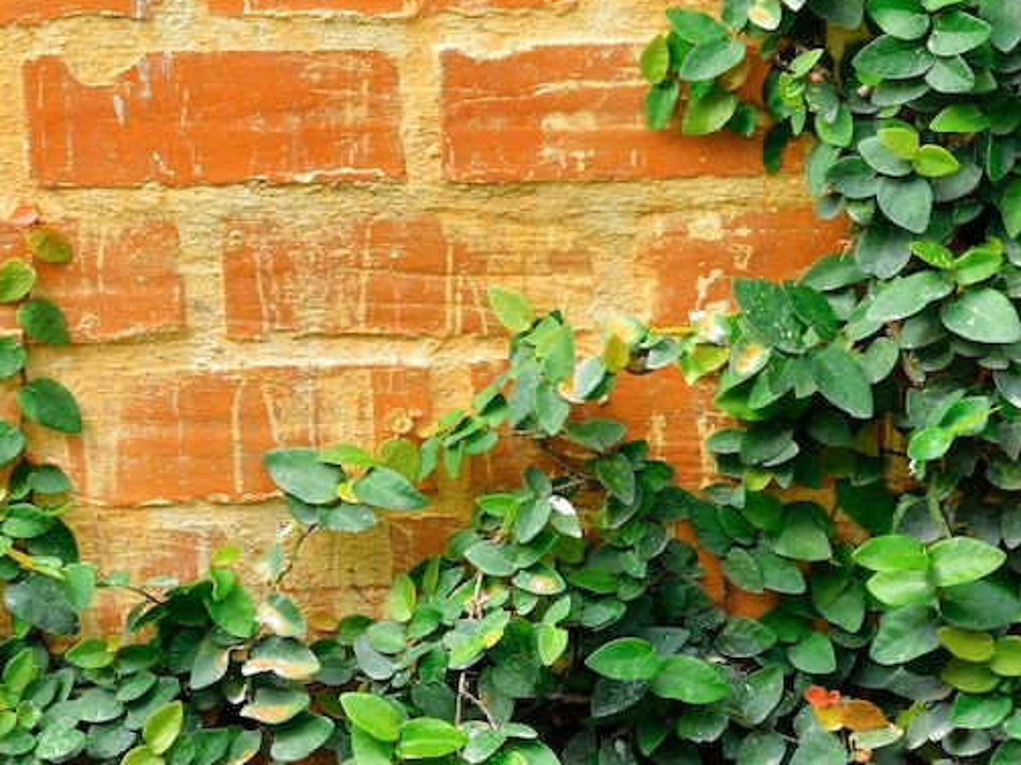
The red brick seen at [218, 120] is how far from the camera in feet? It's 4.0 feet away.
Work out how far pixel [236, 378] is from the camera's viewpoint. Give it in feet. It's roughly 4.1 feet from the lens.
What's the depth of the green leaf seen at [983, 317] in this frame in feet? It's about 3.8 feet away.
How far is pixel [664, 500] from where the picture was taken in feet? The camera is 4.1 feet from pixel [664, 500].
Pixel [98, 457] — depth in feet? Estimated at 4.1 feet.
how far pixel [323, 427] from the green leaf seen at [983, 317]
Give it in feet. ~1.3 feet
